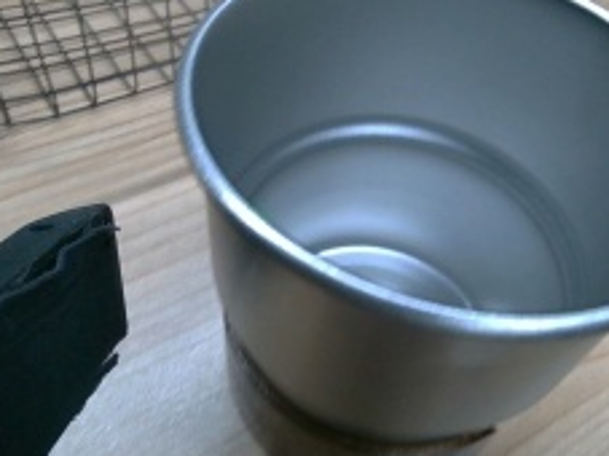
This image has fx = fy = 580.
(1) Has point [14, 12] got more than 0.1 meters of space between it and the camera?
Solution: yep
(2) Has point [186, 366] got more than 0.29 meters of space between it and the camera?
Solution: nope
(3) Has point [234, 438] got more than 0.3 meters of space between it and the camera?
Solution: nope
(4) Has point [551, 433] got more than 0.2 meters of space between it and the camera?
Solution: nope
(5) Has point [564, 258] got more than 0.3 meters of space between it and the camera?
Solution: nope
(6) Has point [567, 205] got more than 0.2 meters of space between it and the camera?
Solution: nope
